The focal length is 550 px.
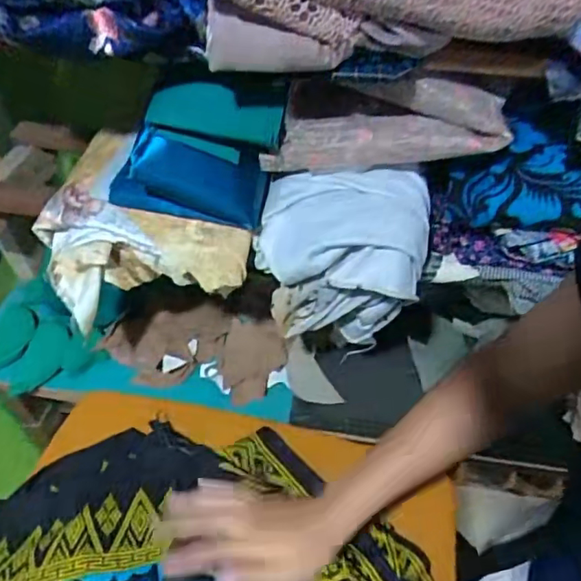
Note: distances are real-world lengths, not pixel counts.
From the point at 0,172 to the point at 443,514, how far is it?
2.517 ft

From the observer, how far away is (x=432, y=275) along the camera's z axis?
62.7 cm

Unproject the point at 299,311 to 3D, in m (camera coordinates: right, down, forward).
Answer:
(0.010, 0.024, 0.637)

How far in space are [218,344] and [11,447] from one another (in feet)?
1.538

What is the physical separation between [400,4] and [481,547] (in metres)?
0.514

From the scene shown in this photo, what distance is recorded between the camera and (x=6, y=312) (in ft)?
2.973

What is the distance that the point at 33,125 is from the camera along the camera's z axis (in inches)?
32.12

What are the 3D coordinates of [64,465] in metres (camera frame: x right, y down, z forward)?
(-0.258, 0.199, 0.625)

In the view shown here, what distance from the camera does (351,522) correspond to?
44.7cm

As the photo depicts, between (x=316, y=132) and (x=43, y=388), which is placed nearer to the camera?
(x=316, y=132)

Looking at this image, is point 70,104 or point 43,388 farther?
point 43,388

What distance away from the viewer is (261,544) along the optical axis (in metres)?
0.438

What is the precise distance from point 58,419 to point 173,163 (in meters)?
0.676

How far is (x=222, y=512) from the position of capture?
46.5cm

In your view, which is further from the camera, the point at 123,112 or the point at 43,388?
the point at 43,388

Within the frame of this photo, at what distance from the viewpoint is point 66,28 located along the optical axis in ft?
1.441

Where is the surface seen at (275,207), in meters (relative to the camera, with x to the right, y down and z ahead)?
(-0.017, -0.091, 0.601)

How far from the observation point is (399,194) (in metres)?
0.572

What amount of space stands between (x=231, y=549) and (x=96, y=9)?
0.454m

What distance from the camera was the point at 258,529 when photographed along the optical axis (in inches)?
17.75

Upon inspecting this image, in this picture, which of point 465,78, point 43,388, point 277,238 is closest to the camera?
point 465,78

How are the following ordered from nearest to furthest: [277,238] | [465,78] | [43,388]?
[465,78] → [277,238] → [43,388]

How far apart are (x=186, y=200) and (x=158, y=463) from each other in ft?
0.960
